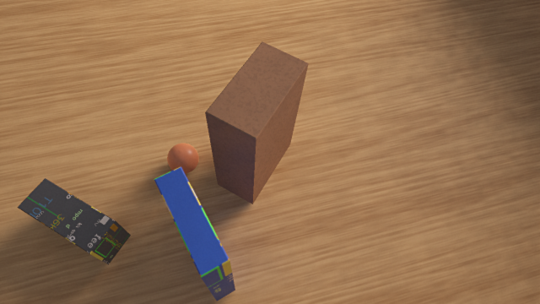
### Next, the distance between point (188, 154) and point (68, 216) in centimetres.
13 cm

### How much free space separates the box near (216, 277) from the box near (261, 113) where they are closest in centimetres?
5 cm

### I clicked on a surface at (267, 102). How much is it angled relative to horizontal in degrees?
0°

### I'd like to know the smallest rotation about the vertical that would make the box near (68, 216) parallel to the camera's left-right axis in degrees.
29°

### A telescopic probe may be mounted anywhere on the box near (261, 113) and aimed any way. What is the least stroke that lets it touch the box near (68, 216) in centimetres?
11 cm

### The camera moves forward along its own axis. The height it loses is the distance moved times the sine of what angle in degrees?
62°

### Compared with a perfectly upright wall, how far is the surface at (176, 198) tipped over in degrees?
90°

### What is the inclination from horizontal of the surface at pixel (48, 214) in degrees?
0°

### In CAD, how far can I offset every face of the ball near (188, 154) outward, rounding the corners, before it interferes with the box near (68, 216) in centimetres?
8 cm

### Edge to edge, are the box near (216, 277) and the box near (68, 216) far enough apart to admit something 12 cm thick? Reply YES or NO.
NO

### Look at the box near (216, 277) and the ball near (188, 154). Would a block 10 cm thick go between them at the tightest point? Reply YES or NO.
NO

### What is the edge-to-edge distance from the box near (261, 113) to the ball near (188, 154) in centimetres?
3 cm

